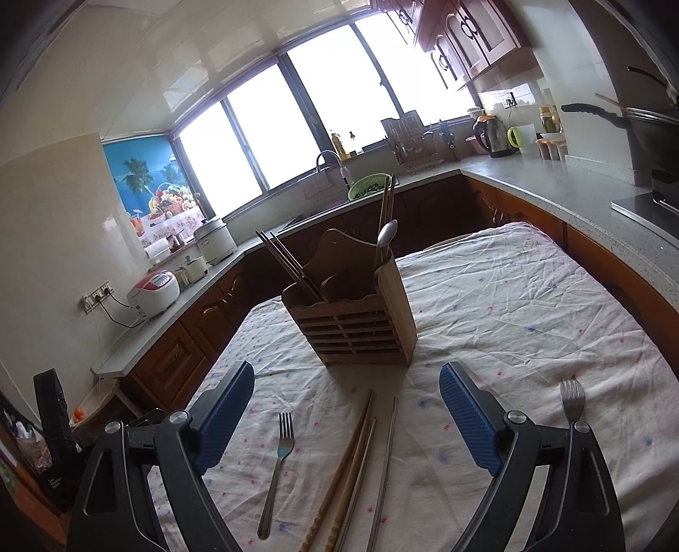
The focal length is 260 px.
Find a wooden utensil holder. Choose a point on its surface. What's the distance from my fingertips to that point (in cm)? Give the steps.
Where the fingertips would meet: at (347, 363), depth ≈ 12.9 cm
Wooden utensil holder: at (364, 322), depth ≈ 32.3 cm
Ahead = object depth - fingertip depth = 32.3 - 12.9 = 19.4 cm
Right of the fingertips ≈ 2.3 cm
Down from the fingertips ≈ 0.2 cm
Total distance = √(ahead² + right² + down²) = √(19.4² + 2.3² + 0.2²) = 19.5 cm
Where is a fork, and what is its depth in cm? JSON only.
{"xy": [286, 441], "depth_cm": 29.5}
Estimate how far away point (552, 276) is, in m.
0.326
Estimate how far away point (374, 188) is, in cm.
156.0
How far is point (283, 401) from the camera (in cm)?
36.4
